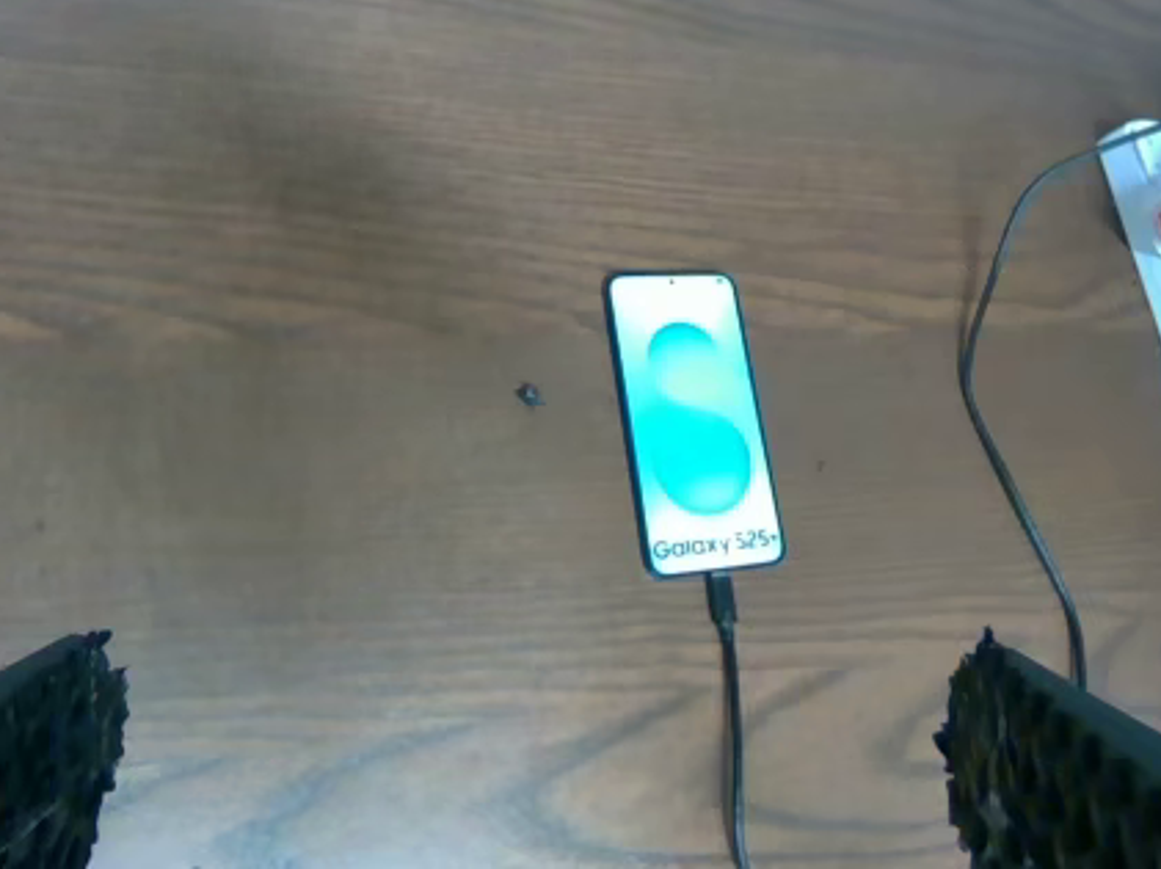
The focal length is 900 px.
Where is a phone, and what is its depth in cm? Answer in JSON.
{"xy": [690, 409], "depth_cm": 46.7}
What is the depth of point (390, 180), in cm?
46.6
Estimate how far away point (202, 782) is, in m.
0.363
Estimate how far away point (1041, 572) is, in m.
0.507
